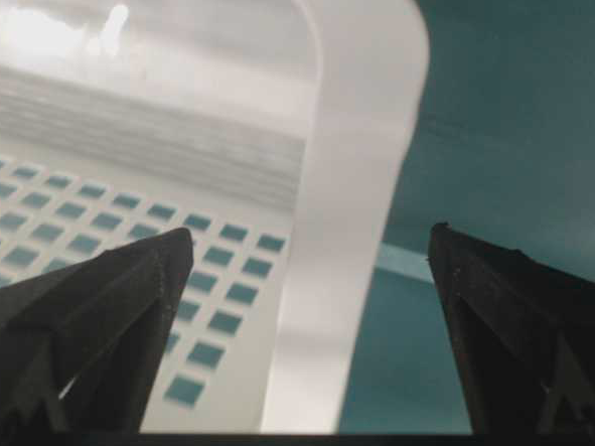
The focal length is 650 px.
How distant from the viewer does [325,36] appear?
10.4 cm

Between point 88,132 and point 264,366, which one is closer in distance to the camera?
point 264,366

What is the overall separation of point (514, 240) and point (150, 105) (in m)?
0.15

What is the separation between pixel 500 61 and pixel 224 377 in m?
0.14

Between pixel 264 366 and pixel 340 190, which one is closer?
pixel 340 190

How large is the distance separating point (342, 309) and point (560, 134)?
13.0 cm

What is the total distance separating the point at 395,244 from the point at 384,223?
14.7 cm

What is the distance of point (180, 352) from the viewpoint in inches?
8.22

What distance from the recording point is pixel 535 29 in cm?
21.2

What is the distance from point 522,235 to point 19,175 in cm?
20.4

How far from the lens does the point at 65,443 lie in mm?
78

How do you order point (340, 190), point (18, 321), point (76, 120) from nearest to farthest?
point (18, 321) → point (340, 190) → point (76, 120)

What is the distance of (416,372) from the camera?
296mm

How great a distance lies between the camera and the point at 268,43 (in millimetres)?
236

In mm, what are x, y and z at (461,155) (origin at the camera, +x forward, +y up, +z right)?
(240, 25, 60)

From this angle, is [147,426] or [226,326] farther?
[226,326]

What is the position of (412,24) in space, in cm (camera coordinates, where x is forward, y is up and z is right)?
(10.0, 3.0, 1.7)

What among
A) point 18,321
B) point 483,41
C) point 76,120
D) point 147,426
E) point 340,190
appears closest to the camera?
point 18,321

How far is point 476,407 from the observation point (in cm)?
12.9

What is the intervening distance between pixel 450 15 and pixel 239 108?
0.278ft

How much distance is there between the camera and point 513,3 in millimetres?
210

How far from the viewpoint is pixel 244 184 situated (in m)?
0.27

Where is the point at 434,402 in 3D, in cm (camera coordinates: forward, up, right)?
(30.2, -8.3, 6.3)
